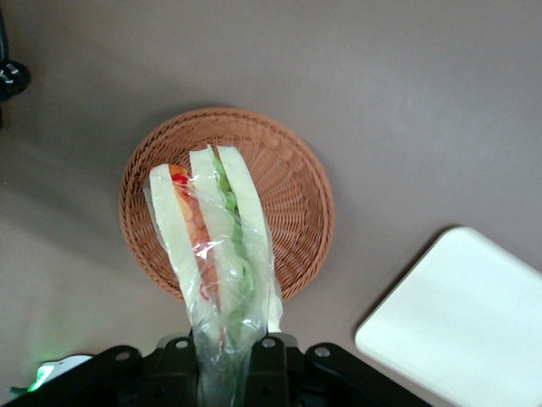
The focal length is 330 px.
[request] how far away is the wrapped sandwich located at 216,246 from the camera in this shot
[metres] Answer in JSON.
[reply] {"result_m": 0.139}
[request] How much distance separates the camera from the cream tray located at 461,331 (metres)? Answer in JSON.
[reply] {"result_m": 0.541}
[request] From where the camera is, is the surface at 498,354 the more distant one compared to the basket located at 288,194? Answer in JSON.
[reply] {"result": true}
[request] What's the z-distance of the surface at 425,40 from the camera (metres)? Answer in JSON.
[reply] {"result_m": 0.409}
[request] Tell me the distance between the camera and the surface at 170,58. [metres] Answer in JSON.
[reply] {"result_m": 0.432}
